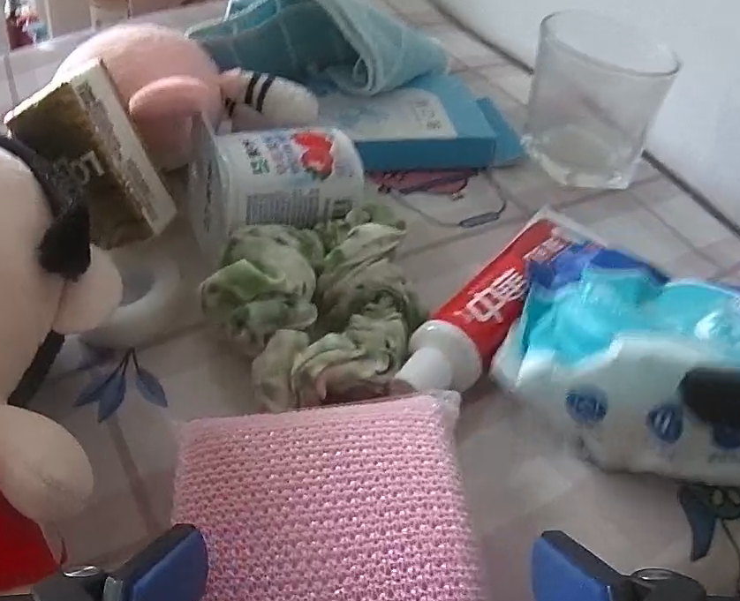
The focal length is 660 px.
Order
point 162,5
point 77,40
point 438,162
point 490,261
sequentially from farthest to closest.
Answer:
1. point 162,5
2. point 77,40
3. point 438,162
4. point 490,261

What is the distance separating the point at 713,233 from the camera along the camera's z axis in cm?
31.8

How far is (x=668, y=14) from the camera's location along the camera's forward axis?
34.3 cm

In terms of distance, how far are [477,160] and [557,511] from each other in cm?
20.1

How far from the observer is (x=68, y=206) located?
187mm

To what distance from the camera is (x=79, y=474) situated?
0.473 feet

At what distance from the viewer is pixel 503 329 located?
0.761ft

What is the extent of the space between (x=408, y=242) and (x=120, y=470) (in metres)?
0.16

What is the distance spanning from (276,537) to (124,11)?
29.50 inches

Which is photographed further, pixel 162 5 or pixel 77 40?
pixel 162 5

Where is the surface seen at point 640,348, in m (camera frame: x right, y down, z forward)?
(0.077, 0.012, 0.179)

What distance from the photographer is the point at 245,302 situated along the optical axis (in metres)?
0.22

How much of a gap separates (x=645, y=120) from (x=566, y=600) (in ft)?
0.88

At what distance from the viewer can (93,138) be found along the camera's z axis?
23.1 centimetres

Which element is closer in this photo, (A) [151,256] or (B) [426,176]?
(A) [151,256]

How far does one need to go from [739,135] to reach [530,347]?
0.23 m

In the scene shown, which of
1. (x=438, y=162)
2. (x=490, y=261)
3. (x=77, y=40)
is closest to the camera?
(x=490, y=261)

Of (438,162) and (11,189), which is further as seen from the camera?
(438,162)

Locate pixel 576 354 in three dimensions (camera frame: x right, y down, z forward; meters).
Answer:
(0.062, 0.015, 0.193)

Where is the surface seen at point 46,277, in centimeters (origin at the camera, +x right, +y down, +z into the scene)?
(-9.5, -0.9, 18.0)

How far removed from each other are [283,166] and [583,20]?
203mm

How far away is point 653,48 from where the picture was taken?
32.0cm

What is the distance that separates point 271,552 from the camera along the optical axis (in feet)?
0.50
